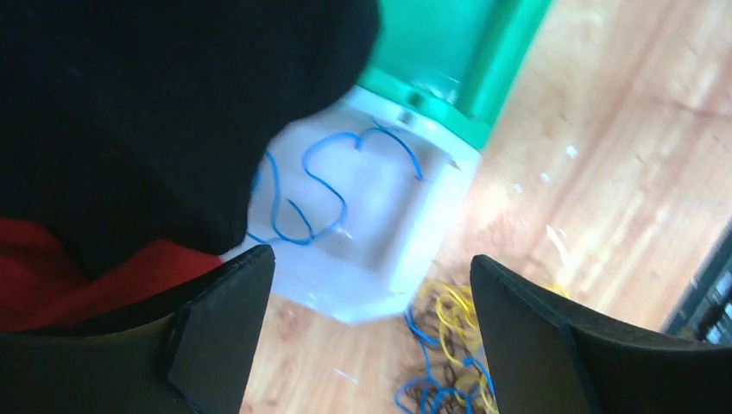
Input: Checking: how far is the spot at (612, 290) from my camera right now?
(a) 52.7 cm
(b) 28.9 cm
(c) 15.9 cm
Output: (b) 28.9 cm
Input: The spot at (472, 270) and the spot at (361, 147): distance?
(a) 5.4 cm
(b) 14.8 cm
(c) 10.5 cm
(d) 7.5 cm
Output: (b) 14.8 cm
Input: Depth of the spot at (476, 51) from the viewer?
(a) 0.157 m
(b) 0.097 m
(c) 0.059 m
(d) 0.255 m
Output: (d) 0.255 m
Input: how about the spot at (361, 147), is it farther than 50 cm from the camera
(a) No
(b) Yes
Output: (a) No
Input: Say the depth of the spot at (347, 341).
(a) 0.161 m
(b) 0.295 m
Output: (b) 0.295 m
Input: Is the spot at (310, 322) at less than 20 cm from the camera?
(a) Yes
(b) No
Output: (b) No
